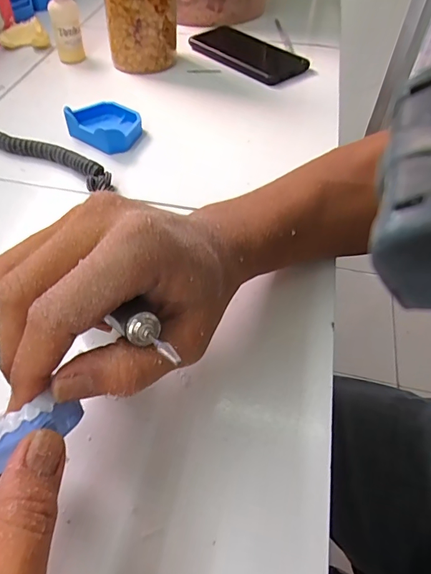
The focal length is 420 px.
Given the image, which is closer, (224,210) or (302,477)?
(302,477)

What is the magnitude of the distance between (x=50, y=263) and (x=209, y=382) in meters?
0.130

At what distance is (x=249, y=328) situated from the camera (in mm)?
297

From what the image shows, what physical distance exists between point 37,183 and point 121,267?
0.931ft

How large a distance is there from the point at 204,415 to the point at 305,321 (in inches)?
4.12

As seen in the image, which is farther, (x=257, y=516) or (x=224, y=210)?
(x=224, y=210)

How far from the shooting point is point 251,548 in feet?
0.692

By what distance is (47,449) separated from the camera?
6.14 inches

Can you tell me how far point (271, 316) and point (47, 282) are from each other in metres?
0.175

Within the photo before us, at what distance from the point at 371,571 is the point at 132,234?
0.498 m

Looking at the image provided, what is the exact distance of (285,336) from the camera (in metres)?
0.296

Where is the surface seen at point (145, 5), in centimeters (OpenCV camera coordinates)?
(-8.4, -32.6, 49.3)

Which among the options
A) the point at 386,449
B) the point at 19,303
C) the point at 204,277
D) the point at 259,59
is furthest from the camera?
the point at 259,59

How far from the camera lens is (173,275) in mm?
178

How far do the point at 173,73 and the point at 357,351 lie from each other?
3.230 ft

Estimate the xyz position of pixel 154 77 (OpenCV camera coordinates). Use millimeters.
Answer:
(-79, -266, 540)

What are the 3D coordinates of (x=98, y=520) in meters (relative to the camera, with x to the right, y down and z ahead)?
(-0.061, 0.122, 0.210)

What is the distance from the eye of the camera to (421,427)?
489 millimetres

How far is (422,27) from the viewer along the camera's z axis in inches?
51.26

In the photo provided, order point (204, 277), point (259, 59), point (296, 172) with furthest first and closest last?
1. point (259, 59)
2. point (296, 172)
3. point (204, 277)

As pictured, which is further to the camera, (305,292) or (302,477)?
(305,292)

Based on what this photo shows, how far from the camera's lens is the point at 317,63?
1.877 feet

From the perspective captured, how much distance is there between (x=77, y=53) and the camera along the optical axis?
1.839 ft
